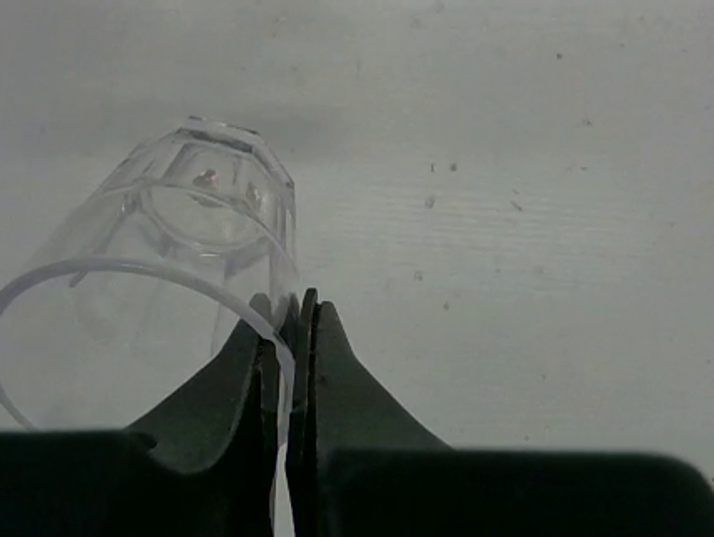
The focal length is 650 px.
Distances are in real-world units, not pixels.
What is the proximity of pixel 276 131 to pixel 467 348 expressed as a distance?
0.122 m

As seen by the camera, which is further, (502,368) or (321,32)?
(502,368)

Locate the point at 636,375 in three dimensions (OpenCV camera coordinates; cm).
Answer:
(12.2, 4.6, 29.4)

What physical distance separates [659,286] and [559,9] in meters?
0.123

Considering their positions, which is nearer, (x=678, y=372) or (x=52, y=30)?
(x=52, y=30)

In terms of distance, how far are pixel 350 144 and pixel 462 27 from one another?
5.9 cm

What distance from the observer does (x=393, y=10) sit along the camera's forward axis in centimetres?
22.8

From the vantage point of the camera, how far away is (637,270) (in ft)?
0.897

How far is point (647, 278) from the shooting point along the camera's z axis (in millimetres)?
275

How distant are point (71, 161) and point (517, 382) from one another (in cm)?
20.7

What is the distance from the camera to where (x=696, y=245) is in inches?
10.64

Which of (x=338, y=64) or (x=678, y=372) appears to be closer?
(x=338, y=64)

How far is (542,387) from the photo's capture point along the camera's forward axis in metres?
0.293

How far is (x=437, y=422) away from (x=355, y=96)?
0.149 m

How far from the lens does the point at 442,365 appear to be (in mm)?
286

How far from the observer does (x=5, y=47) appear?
0.225m

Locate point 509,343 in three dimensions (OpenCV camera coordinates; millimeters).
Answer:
(65, 32, 284)

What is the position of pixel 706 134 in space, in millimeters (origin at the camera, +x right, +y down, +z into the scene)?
(134, -52, 252)

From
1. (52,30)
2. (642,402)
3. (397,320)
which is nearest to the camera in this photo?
(52,30)

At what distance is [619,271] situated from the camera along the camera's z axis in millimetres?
273

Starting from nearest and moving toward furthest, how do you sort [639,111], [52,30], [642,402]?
[52,30] → [639,111] → [642,402]

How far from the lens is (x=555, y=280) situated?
273 millimetres

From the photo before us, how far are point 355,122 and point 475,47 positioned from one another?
52 mm
